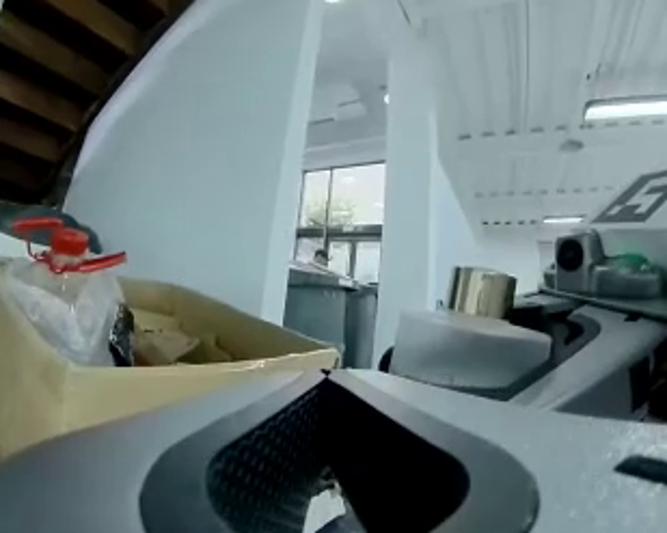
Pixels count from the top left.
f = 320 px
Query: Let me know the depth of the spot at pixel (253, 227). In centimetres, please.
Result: approximately 89.3 cm
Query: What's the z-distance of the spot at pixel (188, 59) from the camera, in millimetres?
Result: approximately 1260 mm
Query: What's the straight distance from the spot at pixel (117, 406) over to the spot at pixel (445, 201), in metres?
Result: approximately 4.677 m
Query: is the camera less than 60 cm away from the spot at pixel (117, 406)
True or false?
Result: true
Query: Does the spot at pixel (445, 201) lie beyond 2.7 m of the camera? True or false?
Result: true
